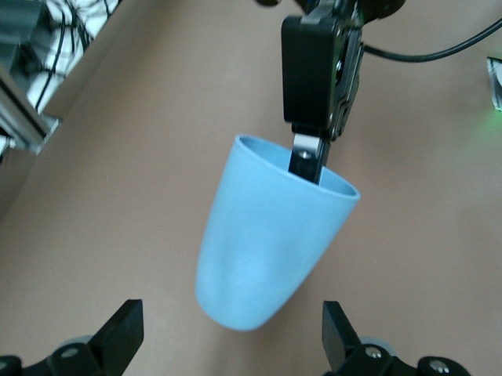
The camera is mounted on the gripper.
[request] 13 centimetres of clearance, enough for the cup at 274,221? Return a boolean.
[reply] True
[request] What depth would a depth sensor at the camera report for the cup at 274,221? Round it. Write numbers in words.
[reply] Twenty-one centimetres
